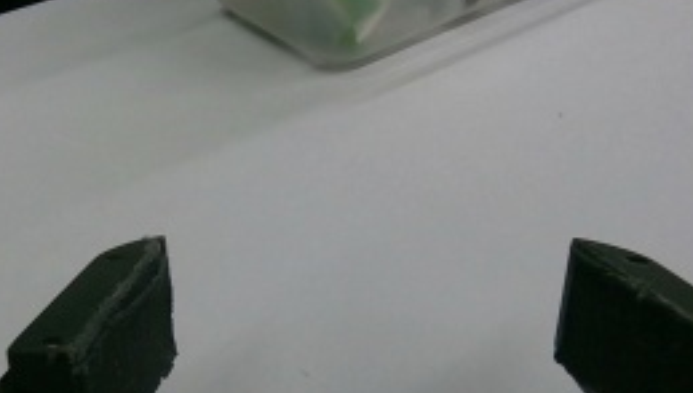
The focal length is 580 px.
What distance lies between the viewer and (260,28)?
0.341 metres

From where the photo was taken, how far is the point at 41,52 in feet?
1.100

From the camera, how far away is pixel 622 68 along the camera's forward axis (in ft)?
0.953

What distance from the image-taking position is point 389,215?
21.3cm

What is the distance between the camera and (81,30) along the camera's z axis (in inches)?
13.92

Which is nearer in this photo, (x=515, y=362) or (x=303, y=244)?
(x=515, y=362)

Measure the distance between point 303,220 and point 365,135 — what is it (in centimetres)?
5.8

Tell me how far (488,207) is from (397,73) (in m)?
0.104

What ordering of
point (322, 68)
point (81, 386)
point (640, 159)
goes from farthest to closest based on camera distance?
point (322, 68) → point (640, 159) → point (81, 386)

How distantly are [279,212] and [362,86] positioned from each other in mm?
95

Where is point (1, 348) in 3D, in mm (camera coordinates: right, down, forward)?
(-108, 48, 173)

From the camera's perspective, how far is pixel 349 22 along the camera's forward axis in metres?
0.275

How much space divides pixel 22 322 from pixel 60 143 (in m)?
0.106

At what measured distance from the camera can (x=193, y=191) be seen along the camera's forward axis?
8.99 inches

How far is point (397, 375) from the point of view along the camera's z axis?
0.161 m

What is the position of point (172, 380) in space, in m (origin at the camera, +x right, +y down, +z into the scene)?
(-0.050, 0.053, 0.162)

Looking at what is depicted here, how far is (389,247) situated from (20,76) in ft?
0.787

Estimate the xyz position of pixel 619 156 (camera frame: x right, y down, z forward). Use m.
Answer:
(0.107, -0.015, 0.236)

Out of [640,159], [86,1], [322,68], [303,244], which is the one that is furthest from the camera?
[86,1]

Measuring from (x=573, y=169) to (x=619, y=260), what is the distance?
148 millimetres

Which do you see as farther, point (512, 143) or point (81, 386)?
point (512, 143)

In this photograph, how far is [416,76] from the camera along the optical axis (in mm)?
289

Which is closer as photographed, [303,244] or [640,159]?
[303,244]
